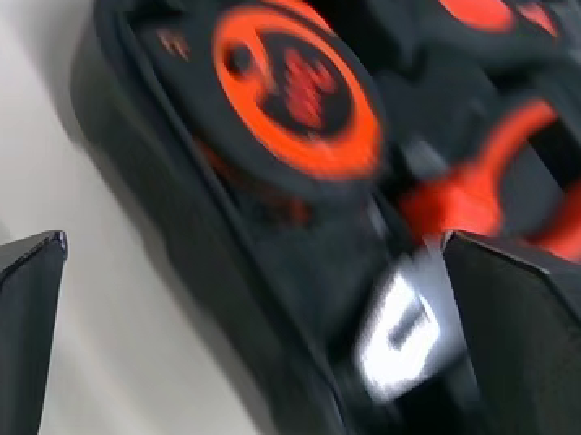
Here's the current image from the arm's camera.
What's the z-distance of the point at <575, 86> from the camera? In centimetres, please. -> 23.8 centimetres.
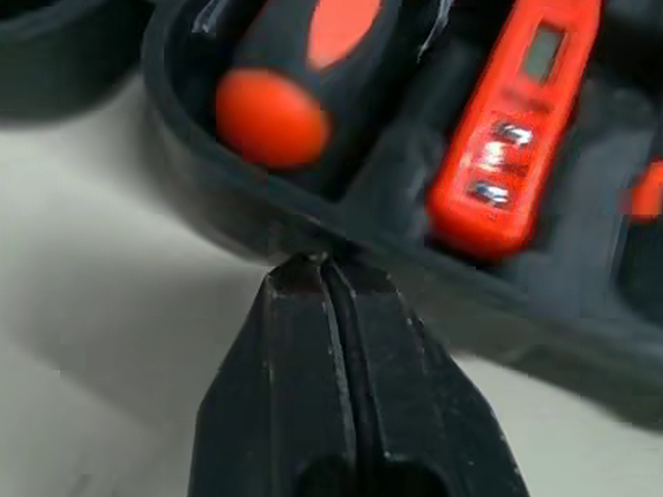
What's the z-distance of the point at <7, 431> from the camera? In centimetres, please. -> 9.6 centimetres.
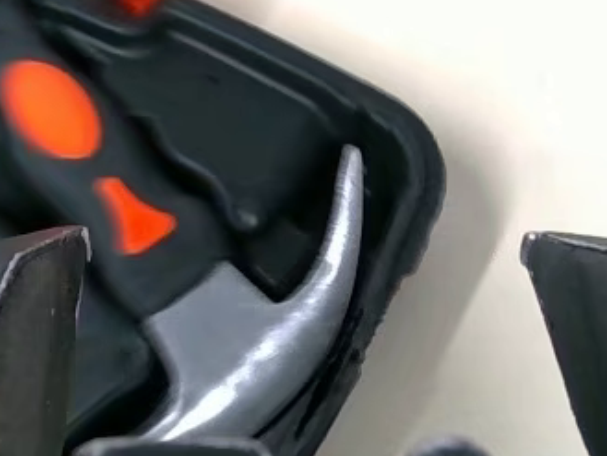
What's the z-distance of the point at <71, 218> from the camera? In centimetres, please. -> 18.1 centimetres.
